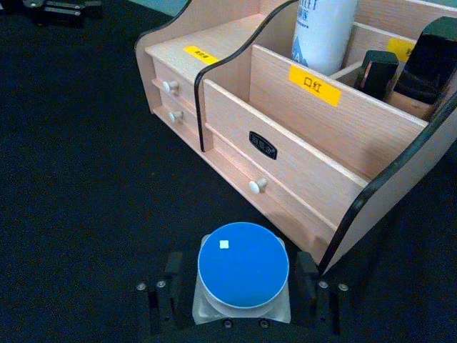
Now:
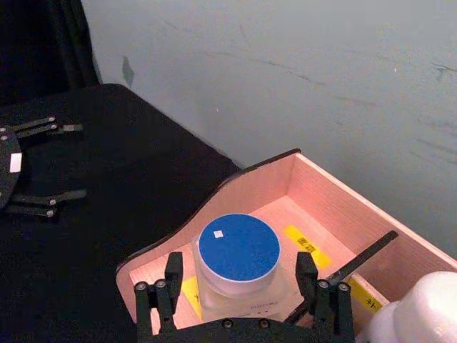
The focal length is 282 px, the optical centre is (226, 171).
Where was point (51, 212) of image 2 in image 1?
[78, 13]
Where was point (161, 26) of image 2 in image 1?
out of view
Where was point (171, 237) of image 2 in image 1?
[172, 23]
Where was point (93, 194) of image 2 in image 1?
[100, 57]
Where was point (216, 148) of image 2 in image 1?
hidden
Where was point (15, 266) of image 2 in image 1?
[49, 96]
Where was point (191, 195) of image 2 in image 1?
hidden
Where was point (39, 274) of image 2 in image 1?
[69, 99]
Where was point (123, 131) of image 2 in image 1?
[116, 21]
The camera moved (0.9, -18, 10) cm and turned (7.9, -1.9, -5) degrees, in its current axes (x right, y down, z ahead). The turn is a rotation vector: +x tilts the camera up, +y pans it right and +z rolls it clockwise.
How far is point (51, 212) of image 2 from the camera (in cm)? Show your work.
Match in image 1: (78, 13)
Lens distortion: small
Corrected for the turn = (78, 13) rotated by (-7.9, 1.9, 5) degrees = (110, 52)
Disparity in y = 52 - 212 = -160 px
Pixels from centre = 52 - 171 = -119 px
Depth = (focal length * move down - pixels from centre * move ahead) / disparity = (282 * (-18) - (-119) * 10) / (-160) = (-5076 - (-1190)) / (-160) = -3886 / (-160) = 24.3 cm
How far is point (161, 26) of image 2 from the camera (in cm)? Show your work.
Match in image 1: out of view, so can't triangulate
Depth ~ 48.6 cm
